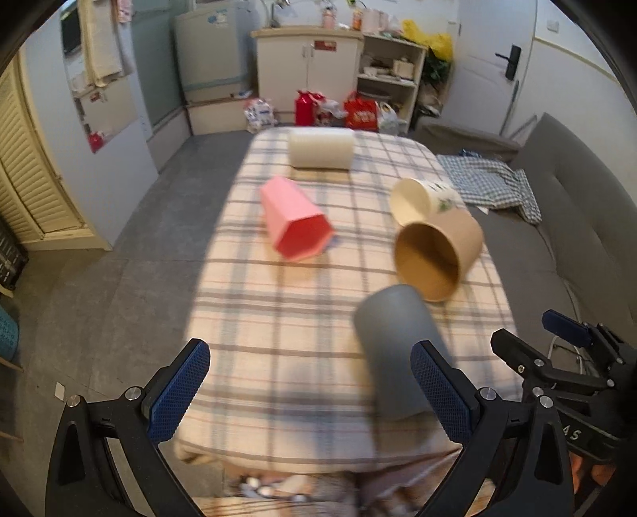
Query: Depth estimate for the pink hexagonal cup, please. Report lengths in cm. Leave out the unit. Not visible? Then just say 'not visible'.
Result: 23.3
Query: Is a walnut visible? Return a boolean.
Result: false
Query: Which is more close to camera, the spot at pixel 360,457 or the white printed cup? Not visible? Then just say 'not visible'.
Result: spot at pixel 360,457
Query: Point to a cream cup. Not visible? Then just say 'not visible'.
Result: 321,150
Query: Camera-to-spot at pixel 389,86 range in cm? Leave out the unit.
Result: 145.4
Query: For the spot at pixel 265,414 and the plaid-covered table at 279,318, whose distance to the camera is larger? Not visible? Then just say 'not visible'.
Result: plaid-covered table at 279,318
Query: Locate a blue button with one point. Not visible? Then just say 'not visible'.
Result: not visible
Query: Which one is closer up, the spot at pixel 371,103 or the spot at pixel 365,215?
Result: spot at pixel 365,215
